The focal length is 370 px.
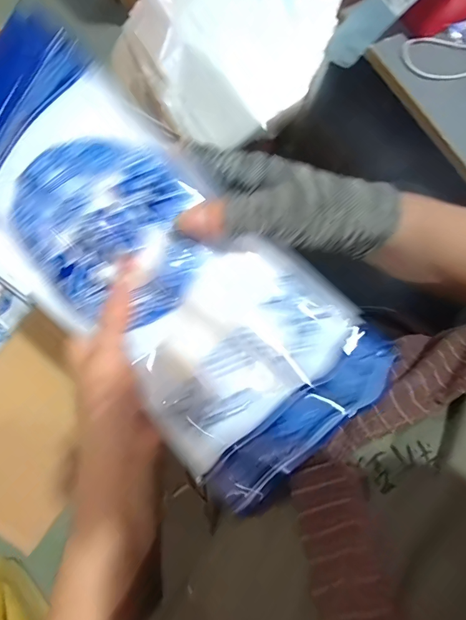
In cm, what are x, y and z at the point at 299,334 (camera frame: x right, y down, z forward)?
(3.6, 1.2, 21.6)

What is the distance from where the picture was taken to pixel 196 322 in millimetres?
223

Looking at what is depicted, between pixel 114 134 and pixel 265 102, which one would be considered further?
pixel 265 102

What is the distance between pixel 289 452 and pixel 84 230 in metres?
0.174

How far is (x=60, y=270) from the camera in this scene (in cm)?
23.1

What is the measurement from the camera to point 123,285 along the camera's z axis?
0.736 ft

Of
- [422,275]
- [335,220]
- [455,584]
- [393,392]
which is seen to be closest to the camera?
[455,584]

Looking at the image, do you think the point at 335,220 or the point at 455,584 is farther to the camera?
the point at 335,220

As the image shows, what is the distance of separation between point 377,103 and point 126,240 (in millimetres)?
531

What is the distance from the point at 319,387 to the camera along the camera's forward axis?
0.701 feet

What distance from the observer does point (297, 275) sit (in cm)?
22.7

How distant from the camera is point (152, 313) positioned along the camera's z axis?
0.229 meters

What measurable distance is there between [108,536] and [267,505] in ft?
0.352

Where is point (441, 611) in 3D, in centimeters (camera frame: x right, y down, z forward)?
(7.5, 10.9, 16.1)

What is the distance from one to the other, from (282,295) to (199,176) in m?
0.089

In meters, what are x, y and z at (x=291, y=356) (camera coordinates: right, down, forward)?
(0.031, 0.024, 0.216)

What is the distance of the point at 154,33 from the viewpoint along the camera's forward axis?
69.3 cm

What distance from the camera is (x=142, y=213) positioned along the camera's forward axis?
21.5cm

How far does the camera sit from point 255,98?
785 millimetres

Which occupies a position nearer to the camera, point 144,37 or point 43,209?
point 43,209

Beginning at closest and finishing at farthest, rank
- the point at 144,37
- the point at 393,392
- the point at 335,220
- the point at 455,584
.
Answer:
the point at 455,584 → the point at 335,220 → the point at 393,392 → the point at 144,37

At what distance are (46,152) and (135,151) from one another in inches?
2.22

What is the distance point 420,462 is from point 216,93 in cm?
71.6
